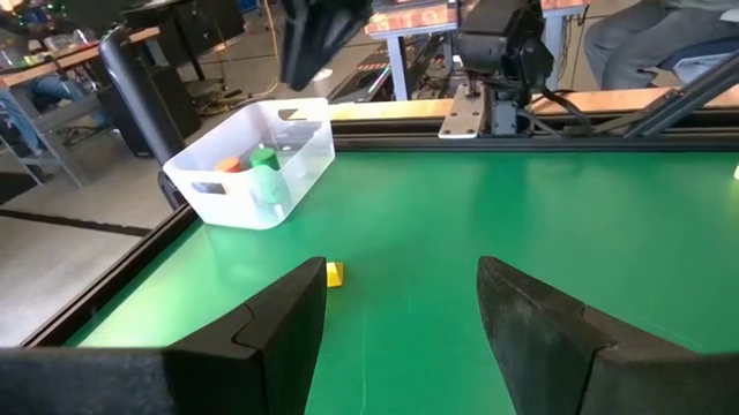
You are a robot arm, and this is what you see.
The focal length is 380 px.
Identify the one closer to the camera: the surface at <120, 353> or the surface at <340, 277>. The nearer one is the surface at <120, 353>.
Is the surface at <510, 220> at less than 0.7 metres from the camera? Yep
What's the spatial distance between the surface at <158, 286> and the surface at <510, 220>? About 0.360 metres, straight-line.
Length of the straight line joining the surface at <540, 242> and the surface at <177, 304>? They're about 0.342 metres apart.
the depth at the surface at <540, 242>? The surface at <540, 242> sits about 0.328 metres away.
